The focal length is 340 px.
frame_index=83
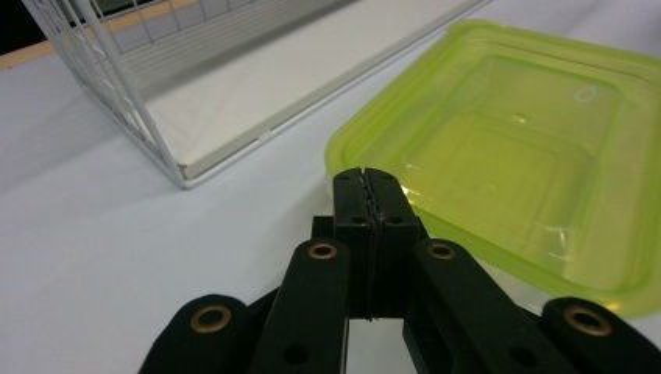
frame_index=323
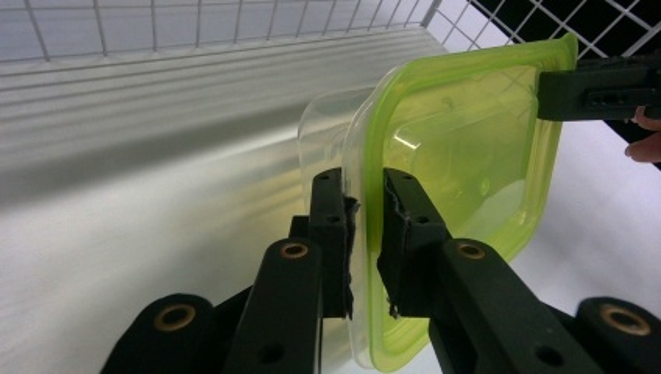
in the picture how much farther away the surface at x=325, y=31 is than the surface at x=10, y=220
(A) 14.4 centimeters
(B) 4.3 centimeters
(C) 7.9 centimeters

A

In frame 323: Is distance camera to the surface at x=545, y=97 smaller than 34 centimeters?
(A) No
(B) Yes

B

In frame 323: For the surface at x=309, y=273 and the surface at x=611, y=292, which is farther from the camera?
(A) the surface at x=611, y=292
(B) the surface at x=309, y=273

A

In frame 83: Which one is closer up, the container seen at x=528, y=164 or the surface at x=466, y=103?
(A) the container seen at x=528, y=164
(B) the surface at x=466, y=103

A

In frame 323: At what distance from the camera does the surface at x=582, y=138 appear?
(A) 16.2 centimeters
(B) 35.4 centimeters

B

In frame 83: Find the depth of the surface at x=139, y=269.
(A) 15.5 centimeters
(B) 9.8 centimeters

A

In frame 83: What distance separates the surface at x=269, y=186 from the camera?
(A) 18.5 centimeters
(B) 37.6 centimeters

A

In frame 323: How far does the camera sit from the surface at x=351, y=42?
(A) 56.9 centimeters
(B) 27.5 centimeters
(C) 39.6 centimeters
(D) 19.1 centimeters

B

